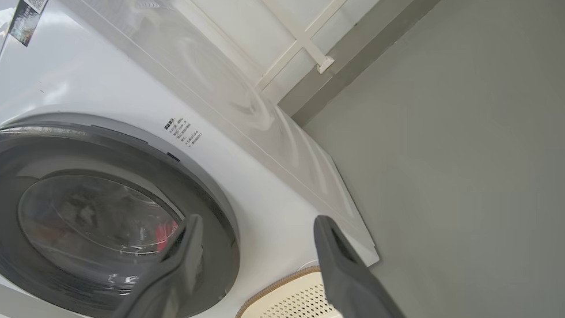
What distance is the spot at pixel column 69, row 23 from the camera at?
0.319 m
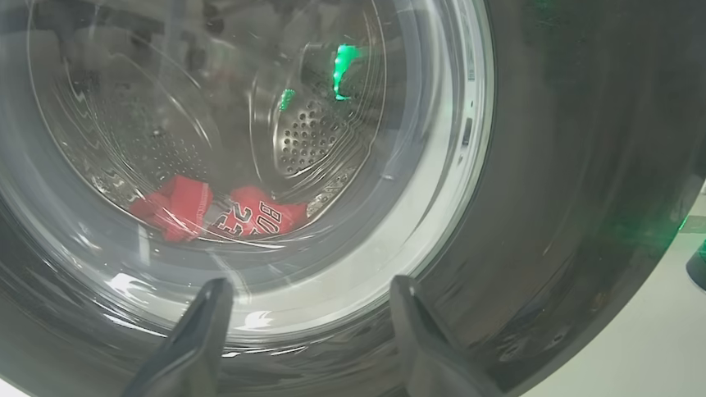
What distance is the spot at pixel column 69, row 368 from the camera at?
0.275 m
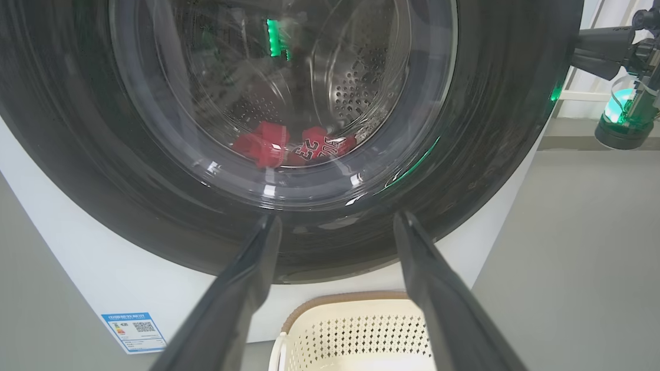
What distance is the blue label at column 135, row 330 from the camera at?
0.438 m
